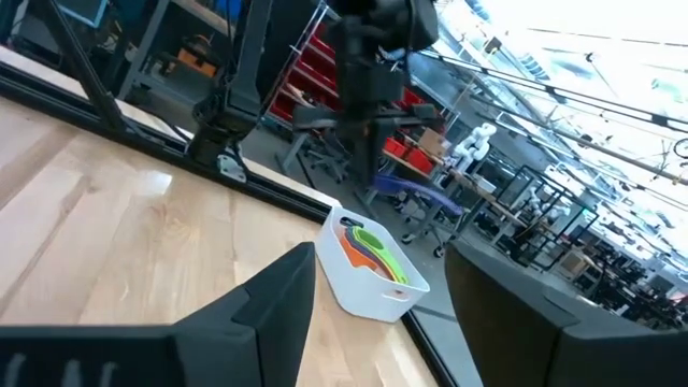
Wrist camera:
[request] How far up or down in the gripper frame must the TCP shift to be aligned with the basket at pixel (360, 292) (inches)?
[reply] down: 9.7
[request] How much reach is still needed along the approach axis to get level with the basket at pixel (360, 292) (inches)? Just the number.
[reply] 12.6
